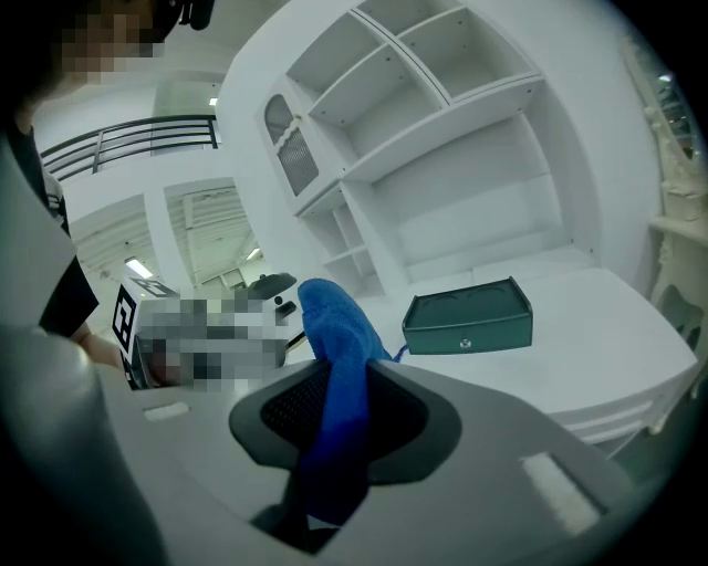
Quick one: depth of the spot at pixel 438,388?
The spot at pixel 438,388 lies at roughly 5.7 cm from the camera.
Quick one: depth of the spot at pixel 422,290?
The spot at pixel 422,290 lies at roughly 65.1 cm from the camera.
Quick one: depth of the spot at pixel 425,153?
The spot at pixel 425,153 lies at roughly 54.2 cm from the camera.
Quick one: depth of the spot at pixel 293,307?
The spot at pixel 293,307 lies at roughly 102.2 cm from the camera.
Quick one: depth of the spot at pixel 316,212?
The spot at pixel 316,212 lies at roughly 77.7 cm from the camera.
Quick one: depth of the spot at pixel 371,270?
The spot at pixel 371,270 lies at roughly 92.9 cm from the camera.
